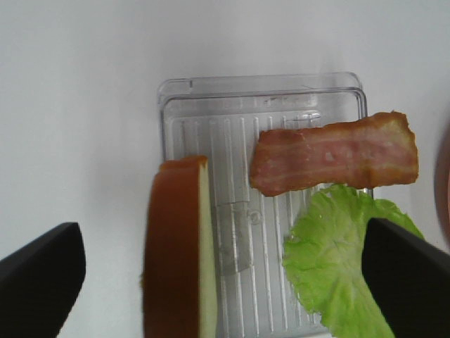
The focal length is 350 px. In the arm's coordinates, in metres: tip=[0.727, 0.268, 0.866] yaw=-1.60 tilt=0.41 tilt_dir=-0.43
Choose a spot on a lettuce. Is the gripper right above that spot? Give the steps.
Lettuce: pixel (324, 246)
Spot straight below the gripper: (188, 198)
Gap right in the picture ≈ 0.097 m
Gap up in the picture ≈ -0.031 m
Picture right, in the arm's axes = (cos(yaw), sin(yaw)) = (cos(-1.60), sin(-1.60)) = (-0.029, -1.000)
Picture up, in the arm's axes = (-sin(yaw), cos(yaw)) = (1.000, -0.029)
Move = gap right × picture right + gap up × picture up = 0.097 × (-0.029, -1.000) + (-0.031) × (1.000, -0.029) = (-0.034, -0.096) m
Target = tip + move = (0.727, 0.268) + (-0.034, -0.096) = (0.693, 0.172) m
Length of the move = √((-0.034)² + (-0.096)²) = 0.102 m
Lined up (within 0.02 m)? 0.102 ≥ 0.02, so no
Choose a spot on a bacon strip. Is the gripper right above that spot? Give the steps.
Bacon strip: pixel (369, 151)
Spot straight below the gripper: (188, 198)
Gap right in the picture ≈ 0.106 m
Gap up in the picture ≈ 0.036 m
Picture right, in the arm's axes = (cos(yaw), sin(yaw)) = (cos(-1.60), sin(-1.60)) = (-0.029, -1.000)
Picture up, in the arm's axes = (-sin(yaw), cos(yaw)) = (1.000, -0.029)
Move = gap right × picture right + gap up × picture up = 0.106 × (-0.029, -1.000) + 0.036 × (1.000, -0.029) = (0.033, -0.107) m
Target = tip + move = (0.727, 0.268) + (0.033, -0.107) = (0.760, 0.161) m
Length of the move = √(0.033² + (-0.107)²) = 0.112 m
Lined up (within 0.02 m)? 0.112 ≥ 0.02, so no
